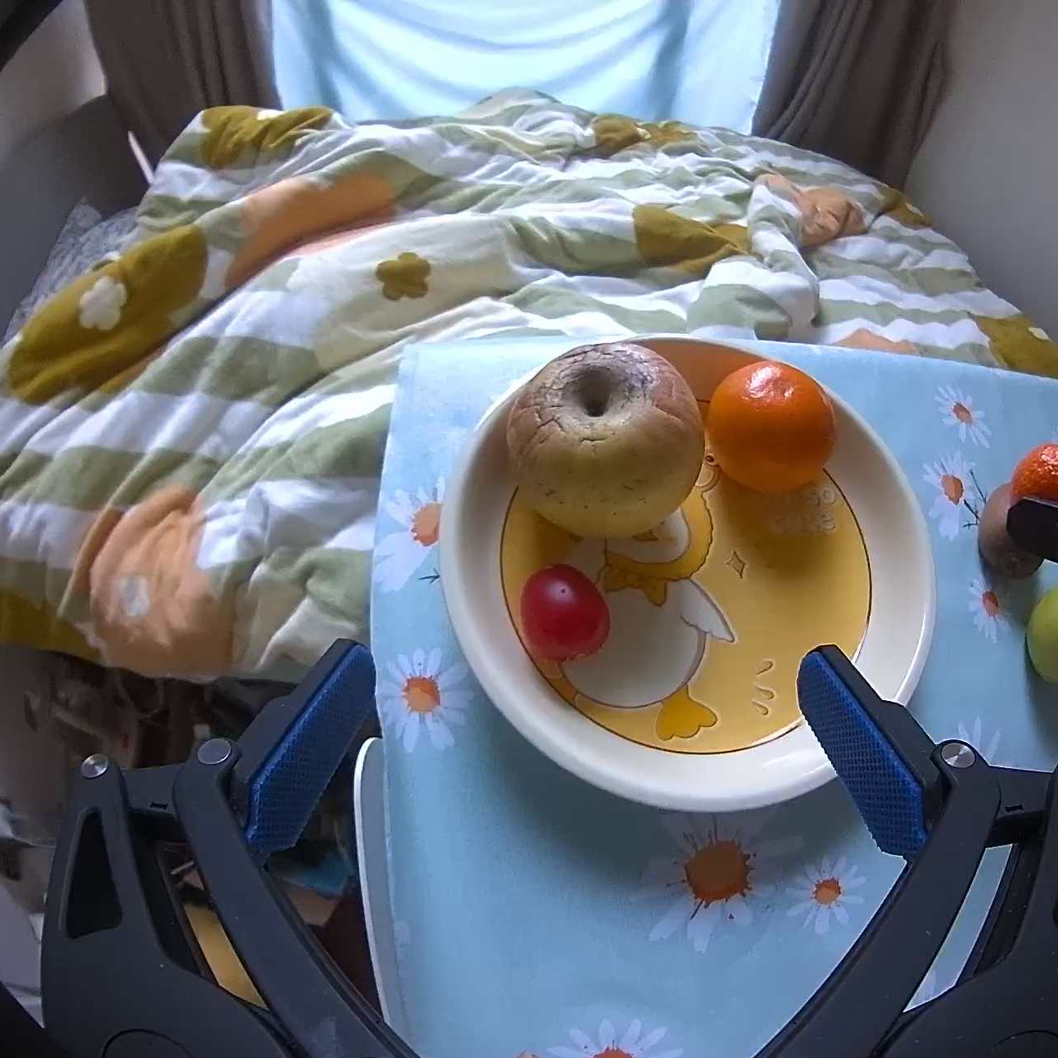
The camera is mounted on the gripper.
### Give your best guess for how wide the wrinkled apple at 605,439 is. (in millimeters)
Around 66 mm, I'd say.

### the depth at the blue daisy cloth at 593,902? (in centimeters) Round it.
About 14 cm from the camera.

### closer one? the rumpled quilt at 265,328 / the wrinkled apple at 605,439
The wrinkled apple, I think.

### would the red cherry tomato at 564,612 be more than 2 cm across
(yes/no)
yes

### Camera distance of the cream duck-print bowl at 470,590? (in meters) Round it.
The cream duck-print bowl at 470,590 sits about 0.17 m away.

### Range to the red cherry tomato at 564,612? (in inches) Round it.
Estimated at 6 in.

